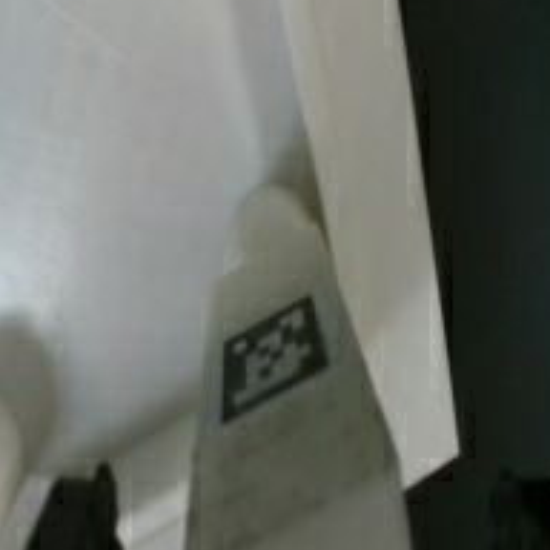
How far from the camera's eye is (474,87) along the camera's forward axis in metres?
0.146

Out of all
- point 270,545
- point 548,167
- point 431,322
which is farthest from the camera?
point 548,167

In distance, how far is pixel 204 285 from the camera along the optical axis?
153 millimetres

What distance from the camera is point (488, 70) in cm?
14.5

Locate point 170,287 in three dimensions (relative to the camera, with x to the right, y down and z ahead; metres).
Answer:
(-0.035, 0.002, 0.153)

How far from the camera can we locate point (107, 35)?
0.446ft

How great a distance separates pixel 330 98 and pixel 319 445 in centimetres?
5.9

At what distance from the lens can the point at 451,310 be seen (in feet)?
0.529

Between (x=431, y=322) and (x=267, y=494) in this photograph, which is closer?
(x=267, y=494)

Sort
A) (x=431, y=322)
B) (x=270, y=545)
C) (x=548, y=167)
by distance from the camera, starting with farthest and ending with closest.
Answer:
(x=548, y=167)
(x=431, y=322)
(x=270, y=545)

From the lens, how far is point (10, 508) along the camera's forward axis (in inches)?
6.25

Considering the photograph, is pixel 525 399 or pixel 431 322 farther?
pixel 525 399

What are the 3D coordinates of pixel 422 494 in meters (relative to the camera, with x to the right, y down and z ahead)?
(0.057, 0.048, 0.177)

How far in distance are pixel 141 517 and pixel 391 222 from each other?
0.092 meters

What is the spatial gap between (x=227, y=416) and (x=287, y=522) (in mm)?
22

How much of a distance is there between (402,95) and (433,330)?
40mm

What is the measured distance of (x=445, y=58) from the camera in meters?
0.143

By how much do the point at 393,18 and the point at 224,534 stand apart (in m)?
0.081

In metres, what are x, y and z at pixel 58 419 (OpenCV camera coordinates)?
(-0.077, 0.029, 0.162)

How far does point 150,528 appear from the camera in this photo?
14.5cm

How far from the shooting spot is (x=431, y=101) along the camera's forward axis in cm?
14.6

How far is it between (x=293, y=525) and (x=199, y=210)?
0.092 m

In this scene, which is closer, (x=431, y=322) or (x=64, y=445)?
(x=431, y=322)
